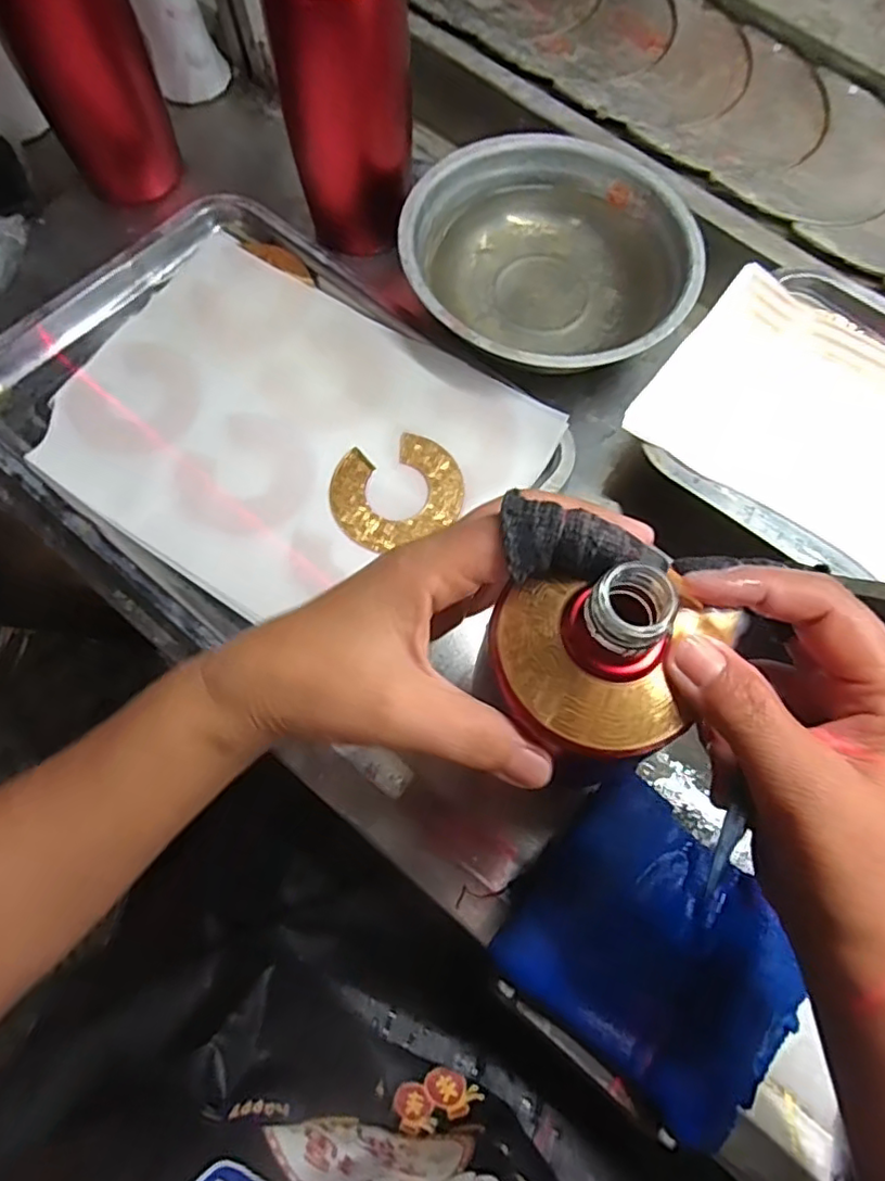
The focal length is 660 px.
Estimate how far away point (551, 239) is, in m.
0.436
